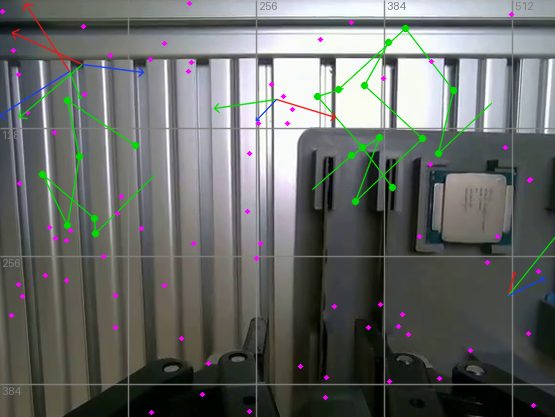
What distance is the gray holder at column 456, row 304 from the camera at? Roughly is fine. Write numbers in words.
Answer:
Twenty-four centimetres
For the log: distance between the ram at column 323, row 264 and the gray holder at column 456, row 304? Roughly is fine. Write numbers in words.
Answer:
Nine centimetres
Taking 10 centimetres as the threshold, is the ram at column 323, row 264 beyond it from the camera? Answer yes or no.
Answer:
Yes
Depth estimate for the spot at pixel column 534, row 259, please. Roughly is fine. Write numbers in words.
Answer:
Twenty-four centimetres
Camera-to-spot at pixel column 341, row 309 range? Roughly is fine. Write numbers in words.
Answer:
Twenty-five centimetres
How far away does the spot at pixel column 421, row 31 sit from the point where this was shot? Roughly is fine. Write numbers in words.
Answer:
Twenty-four centimetres
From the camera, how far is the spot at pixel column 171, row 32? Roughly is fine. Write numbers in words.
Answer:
Twenty-four centimetres
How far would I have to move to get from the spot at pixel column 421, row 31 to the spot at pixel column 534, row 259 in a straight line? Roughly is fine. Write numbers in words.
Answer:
Sixteen centimetres
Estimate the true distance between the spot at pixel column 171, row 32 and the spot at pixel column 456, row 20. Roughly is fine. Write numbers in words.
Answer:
Eighteen centimetres
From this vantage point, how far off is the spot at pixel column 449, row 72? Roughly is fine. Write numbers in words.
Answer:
Twenty-five centimetres
